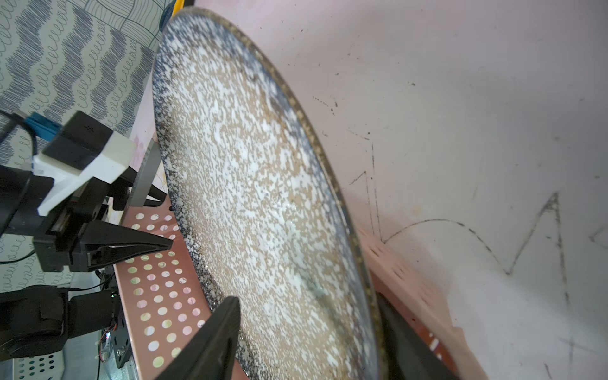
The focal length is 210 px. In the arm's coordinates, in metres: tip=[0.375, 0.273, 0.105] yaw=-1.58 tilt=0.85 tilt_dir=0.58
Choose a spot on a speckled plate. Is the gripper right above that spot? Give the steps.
Speckled plate: at (258, 202)
Where the gripper would land: (324, 296)
Gap right in the picture ≈ -0.034 m
Gap up in the picture ≈ 0.048 m
Picture right, in the arm's axes = (cos(yaw), sin(yaw)) = (cos(-1.58), sin(-1.58)) = (-0.009, -1.000)
Picture up, in the arm's axes = (-sin(yaw), cos(yaw)) = (1.000, -0.009)
Move = gap right × picture right + gap up × picture up = -0.034 × (-0.009, -1.000) + 0.048 × (1.000, -0.009) = (0.048, 0.034) m
New position = tip + move = (0.375, 0.273) + (0.048, 0.034) = (0.423, 0.307) m
Distance to move = √(0.048² + 0.034²) = 0.059 m
Lined up (within 0.02 m)? 0.059 ≥ 0.02, so no
